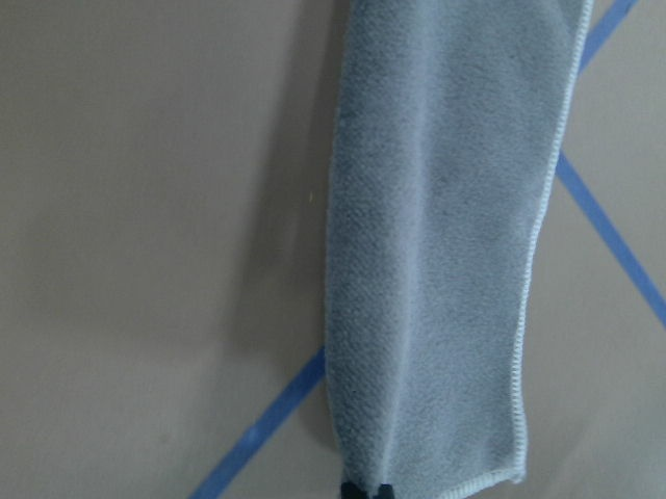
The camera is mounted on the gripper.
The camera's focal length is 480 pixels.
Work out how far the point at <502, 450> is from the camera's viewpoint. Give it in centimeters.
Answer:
Approx. 21.7 centimeters.
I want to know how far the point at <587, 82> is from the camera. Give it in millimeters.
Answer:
Approx. 232 millimeters.
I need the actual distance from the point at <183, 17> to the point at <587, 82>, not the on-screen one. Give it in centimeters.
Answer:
Approx. 18.6 centimeters.
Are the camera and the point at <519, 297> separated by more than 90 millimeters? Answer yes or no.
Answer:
Yes.
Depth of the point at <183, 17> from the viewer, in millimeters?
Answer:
Approx. 164 millimeters.
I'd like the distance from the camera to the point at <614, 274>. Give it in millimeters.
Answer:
Approx. 253 millimeters.
